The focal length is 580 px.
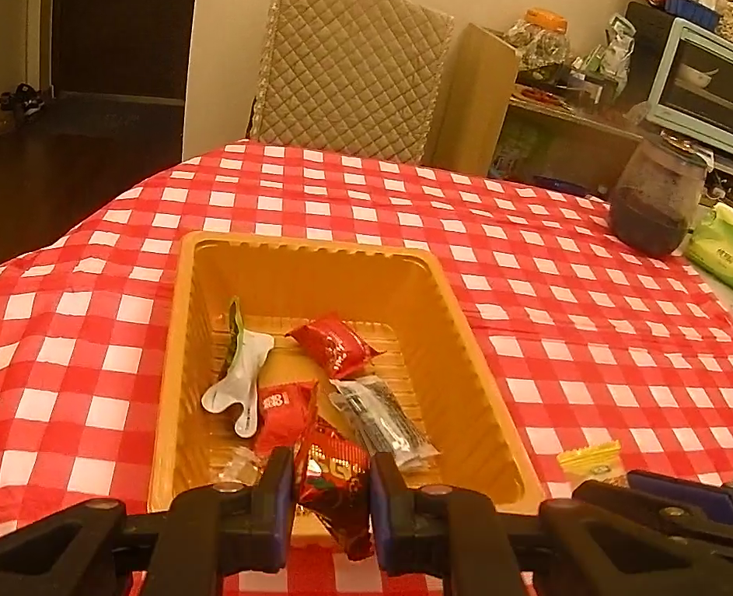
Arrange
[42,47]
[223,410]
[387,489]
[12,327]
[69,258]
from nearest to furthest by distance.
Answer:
[387,489] < [223,410] < [12,327] < [69,258] < [42,47]

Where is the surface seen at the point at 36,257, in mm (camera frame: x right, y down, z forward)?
(-324, -42, 505)

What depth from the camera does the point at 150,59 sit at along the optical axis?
2.832 m

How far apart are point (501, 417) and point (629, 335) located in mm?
313

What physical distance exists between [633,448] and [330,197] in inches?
17.53

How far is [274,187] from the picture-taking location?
2.256ft

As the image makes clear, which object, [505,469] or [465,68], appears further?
[465,68]

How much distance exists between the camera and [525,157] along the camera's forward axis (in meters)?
1.649

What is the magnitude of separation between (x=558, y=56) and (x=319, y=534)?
138.3cm

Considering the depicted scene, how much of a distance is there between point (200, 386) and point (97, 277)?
173 millimetres

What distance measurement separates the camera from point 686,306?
68.3cm

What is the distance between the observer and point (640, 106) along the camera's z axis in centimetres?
134.3

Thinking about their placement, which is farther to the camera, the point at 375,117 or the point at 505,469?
the point at 375,117

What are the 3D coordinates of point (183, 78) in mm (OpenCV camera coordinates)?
(-985, -1205, 2897)

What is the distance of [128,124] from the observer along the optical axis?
2688 mm

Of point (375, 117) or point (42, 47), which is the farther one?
point (42, 47)

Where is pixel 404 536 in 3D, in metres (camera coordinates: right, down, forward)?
(0.007, 0.042, 0.096)

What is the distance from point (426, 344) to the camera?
0.459 m

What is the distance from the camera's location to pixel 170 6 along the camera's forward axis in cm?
266.5

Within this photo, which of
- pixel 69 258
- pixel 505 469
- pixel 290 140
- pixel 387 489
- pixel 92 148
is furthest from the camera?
pixel 92 148

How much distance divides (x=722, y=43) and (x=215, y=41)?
135.3cm

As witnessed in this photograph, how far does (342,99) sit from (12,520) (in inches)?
47.84

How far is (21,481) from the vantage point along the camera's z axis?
306mm
